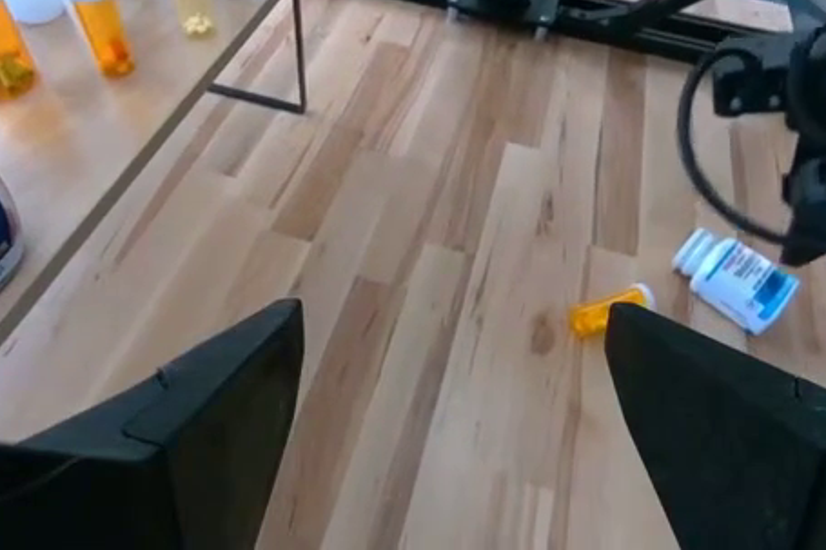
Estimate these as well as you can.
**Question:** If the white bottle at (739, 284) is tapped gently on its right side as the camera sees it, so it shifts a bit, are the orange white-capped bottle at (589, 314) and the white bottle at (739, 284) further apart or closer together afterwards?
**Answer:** closer together

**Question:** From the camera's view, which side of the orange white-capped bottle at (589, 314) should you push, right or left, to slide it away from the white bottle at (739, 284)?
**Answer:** right

